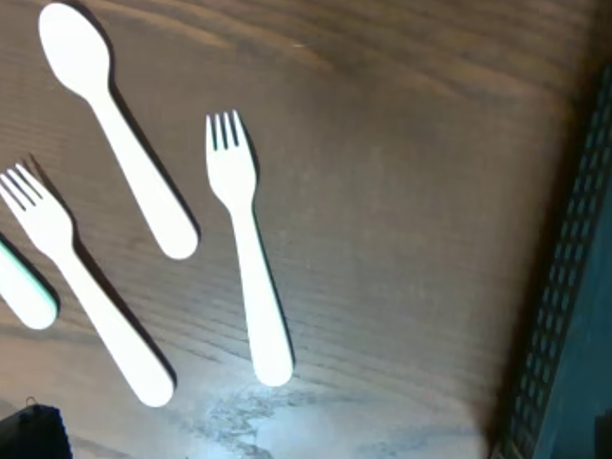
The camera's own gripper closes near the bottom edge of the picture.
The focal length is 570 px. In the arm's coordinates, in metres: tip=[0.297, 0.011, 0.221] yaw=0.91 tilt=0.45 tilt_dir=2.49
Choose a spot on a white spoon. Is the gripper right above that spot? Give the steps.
White spoon: pixel (77, 49)
Where the gripper would land: (321, 295)
Gap right in the image ≈ -0.141 m
Gap up in the image ≈ 0.140 m
Image right, in the arm's axes = (cos(yaw), sin(yaw)) = (cos(0.91), sin(0.91)) = (0.614, 0.790)
Image up, in the arm's axes = (-sin(yaw), cos(yaw)) = (-0.790, 0.614)
Move = gap right × image right + gap up × image up = -0.141 × (0.614, 0.790) + 0.140 × (-0.790, 0.614) = (-0.197, -0.025) m
Goal = tip + move = (0.297, 0.011) + (-0.197, -0.025) = (0.100, -0.014) m
Distance to move = √((-0.197)² + (-0.025)²) = 0.199 m
Lined up (within 0.02 m)? 0.199 ≥ 0.02, so no
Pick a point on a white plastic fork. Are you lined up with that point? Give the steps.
White plastic fork: pixel (42, 213)
Where the gripper would land: (321, 295)
Gap right in the image ≈ -0.162 m
Gap up in the image ≈ 0.046 m
Image right, in the arm's axes = (cos(yaw), sin(yaw)) = (cos(0.91), sin(0.91)) = (0.614, 0.790)
Image up, in the arm's axes = (-sin(yaw), cos(yaw)) = (-0.790, 0.614)
Move = gap right × image right + gap up × image up = -0.162 × (0.614, 0.790) + 0.046 × (-0.790, 0.614) = (-0.136, -0.100) m
Goal = tip + move = (0.297, 0.011) + (-0.136, -0.100) = (0.161, -0.089) m
Distance to move = √((-0.136)² + (-0.100)²) = 0.169 m
Lined up (within 0.02 m)? 0.169 ≥ 0.02, so no
